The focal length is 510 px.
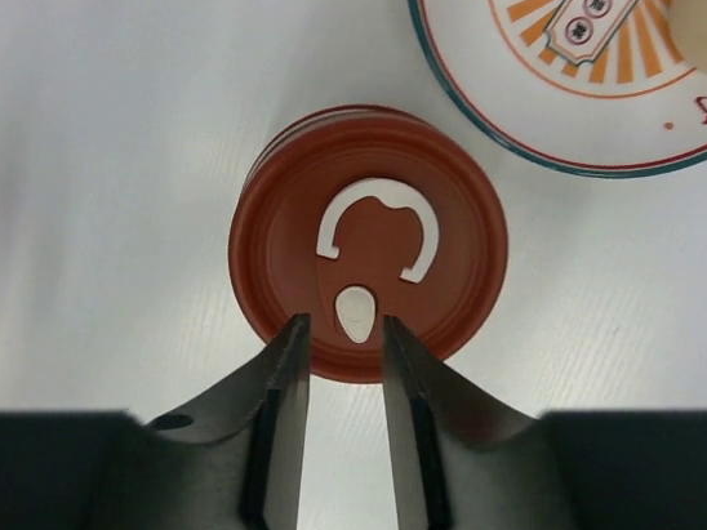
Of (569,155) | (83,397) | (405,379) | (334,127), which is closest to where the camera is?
(405,379)

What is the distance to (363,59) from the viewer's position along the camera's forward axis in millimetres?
255

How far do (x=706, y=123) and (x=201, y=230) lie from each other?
0.259 metres

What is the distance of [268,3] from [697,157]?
219mm

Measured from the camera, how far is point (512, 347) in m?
0.281

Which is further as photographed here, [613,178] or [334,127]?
[613,178]

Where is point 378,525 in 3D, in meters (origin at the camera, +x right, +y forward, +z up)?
(0.016, 0.313, -0.162)

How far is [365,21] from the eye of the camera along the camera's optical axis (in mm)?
251

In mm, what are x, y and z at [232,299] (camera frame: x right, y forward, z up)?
(-69, 289, -20)

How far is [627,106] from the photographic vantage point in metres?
0.243

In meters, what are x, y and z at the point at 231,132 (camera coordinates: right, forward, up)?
(-0.065, 0.269, 0.071)

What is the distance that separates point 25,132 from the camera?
10.93 inches

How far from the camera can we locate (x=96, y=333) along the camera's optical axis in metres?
0.301

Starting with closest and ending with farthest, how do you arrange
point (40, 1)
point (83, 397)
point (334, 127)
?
point (334, 127) → point (40, 1) → point (83, 397)

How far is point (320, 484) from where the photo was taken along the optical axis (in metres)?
0.310

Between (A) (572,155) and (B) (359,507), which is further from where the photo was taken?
(B) (359,507)

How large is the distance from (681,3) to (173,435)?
26.3cm

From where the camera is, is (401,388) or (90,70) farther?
(90,70)

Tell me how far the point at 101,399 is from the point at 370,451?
169mm

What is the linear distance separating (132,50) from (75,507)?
0.931 feet

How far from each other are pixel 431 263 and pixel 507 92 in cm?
10.2

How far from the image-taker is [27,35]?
266 mm

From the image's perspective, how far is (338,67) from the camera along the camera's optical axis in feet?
0.844
